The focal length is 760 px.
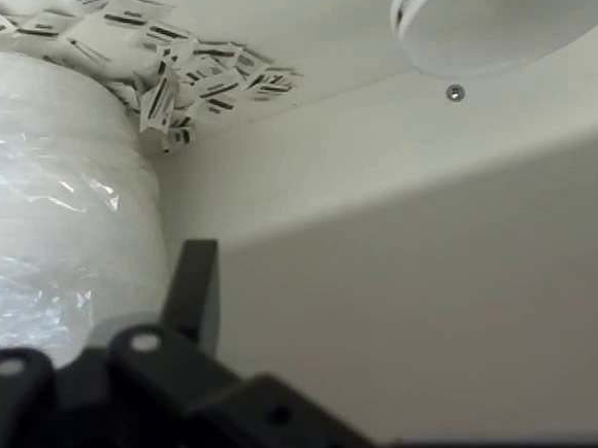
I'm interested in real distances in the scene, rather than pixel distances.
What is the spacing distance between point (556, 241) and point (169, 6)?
0.289 m

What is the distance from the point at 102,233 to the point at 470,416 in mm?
261

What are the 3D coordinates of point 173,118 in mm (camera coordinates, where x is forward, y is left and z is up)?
(521, 87, 73)

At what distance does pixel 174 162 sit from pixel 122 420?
463mm

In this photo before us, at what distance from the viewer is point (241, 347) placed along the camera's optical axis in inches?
21.06

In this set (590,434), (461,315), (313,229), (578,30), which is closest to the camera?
(578,30)

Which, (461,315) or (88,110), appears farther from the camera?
(461,315)

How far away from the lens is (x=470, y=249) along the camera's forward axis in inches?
20.19

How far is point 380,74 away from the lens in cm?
54.4

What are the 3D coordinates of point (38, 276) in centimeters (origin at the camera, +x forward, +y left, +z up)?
(34.5, 11.9, -2.4)

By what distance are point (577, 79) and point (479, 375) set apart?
0.213 m

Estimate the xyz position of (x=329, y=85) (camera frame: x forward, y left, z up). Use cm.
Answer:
(53.9, -2.2, 10.0)

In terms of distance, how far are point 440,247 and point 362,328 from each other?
7.6cm

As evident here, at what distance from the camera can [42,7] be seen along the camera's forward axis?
1.255 ft

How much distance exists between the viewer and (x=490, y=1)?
0.859 ft

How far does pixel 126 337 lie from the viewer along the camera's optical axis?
4.56 inches

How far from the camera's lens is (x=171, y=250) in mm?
553

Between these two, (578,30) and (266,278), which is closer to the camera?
(578,30)

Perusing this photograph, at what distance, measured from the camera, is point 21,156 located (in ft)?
1.208

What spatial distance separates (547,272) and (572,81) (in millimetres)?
135

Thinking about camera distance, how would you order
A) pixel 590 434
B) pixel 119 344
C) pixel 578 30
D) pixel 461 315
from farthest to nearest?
pixel 461 315
pixel 590 434
pixel 578 30
pixel 119 344

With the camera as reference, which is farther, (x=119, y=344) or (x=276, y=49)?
(x=276, y=49)

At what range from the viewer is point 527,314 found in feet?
1.628
